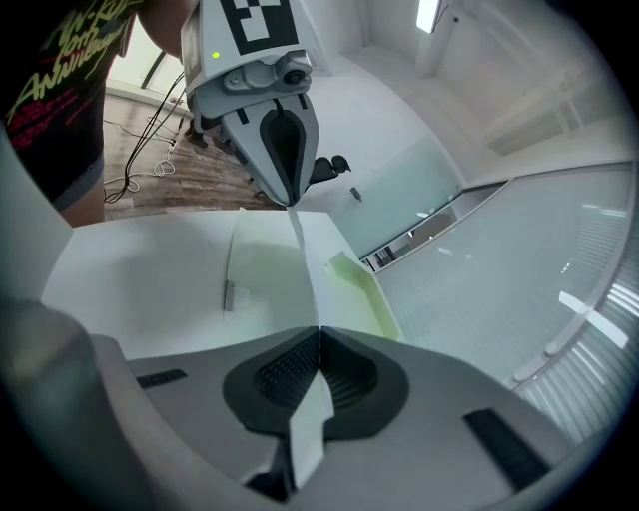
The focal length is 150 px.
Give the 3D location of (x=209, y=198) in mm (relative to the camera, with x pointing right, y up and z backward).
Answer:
(-945, 459, -1072)

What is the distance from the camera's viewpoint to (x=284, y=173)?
0.146 metres

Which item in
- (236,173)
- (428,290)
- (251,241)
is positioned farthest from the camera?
(236,173)

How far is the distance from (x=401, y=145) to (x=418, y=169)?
36.8 cm

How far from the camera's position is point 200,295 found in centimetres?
12.9

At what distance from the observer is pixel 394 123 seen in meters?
1.460

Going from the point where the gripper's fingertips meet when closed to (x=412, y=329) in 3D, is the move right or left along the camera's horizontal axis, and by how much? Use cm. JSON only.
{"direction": "right", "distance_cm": 34.6}

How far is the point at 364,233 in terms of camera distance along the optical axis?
190.5 cm

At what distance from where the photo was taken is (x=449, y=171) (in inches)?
54.76

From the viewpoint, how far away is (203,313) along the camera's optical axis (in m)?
0.122

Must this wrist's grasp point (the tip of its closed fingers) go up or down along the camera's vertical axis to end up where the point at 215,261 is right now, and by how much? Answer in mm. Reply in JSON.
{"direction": "up", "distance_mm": 41}

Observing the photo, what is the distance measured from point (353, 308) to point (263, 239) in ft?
0.905

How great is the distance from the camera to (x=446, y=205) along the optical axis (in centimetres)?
148.7

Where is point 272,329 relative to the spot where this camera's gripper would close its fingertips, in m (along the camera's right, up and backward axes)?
(-0.055, -0.046, -0.068)

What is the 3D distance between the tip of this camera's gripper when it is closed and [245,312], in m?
0.099

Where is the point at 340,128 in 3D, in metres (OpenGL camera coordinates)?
(0.277, 1.663, -1.679)

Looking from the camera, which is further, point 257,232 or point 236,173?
point 236,173

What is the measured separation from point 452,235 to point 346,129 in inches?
71.39

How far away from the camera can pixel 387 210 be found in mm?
1744

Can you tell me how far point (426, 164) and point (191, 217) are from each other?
7.294 ft

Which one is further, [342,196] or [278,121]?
[342,196]

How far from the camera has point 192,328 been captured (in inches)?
4.19

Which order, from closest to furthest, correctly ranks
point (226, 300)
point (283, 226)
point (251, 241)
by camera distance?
point (226, 300), point (251, 241), point (283, 226)

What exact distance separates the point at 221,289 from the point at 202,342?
6.2cm

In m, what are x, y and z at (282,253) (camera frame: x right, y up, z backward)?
(-0.071, -0.002, -0.275)

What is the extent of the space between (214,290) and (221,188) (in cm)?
155.2

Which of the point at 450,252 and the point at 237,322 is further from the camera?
the point at 450,252
